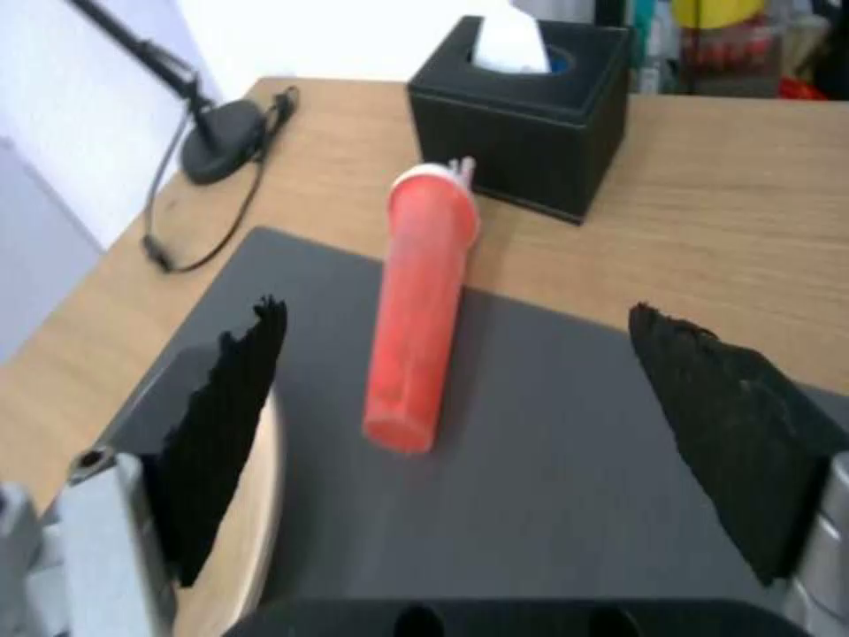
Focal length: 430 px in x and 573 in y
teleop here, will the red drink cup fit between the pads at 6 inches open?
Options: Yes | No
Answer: Yes
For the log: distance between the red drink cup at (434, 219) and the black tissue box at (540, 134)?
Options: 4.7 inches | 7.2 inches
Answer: 4.7 inches
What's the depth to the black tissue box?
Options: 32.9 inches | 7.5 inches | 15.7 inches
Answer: 15.7 inches
